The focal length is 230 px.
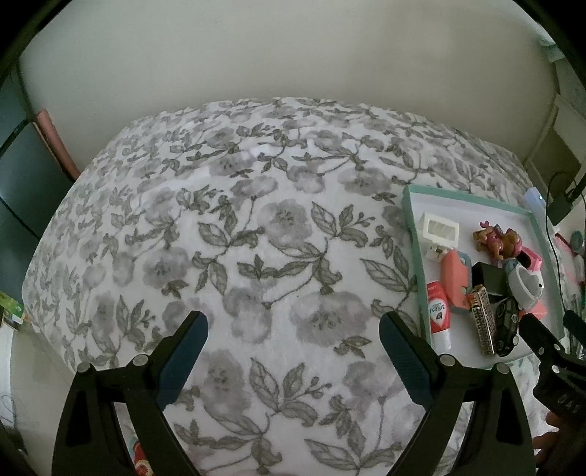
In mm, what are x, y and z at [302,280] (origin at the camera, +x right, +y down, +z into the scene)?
(11, 30, 239)

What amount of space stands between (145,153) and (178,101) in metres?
0.26

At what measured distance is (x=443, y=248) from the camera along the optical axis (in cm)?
21.5

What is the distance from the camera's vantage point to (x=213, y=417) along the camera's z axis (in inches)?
6.65

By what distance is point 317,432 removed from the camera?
0.16 metres

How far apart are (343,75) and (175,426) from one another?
0.70 m

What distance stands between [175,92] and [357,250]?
2.298 ft

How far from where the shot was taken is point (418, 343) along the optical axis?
78 millimetres

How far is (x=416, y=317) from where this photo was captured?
0.21m

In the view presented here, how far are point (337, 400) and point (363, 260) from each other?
0.499ft

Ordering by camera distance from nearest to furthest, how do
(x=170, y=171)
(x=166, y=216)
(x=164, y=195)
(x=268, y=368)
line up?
(x=268, y=368) → (x=166, y=216) → (x=164, y=195) → (x=170, y=171)

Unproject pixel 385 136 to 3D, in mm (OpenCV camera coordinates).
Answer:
(175, -217, 359)

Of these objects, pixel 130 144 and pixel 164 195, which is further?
pixel 130 144

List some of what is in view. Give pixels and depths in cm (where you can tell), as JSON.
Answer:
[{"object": "tray", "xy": [412, 234], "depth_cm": 23.9}, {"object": "dark cabinet", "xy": [18, 183]}]

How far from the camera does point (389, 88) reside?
40.5 centimetres

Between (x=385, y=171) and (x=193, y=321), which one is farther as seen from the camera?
(x=385, y=171)

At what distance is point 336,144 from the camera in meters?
0.34

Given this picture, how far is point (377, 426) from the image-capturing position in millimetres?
155
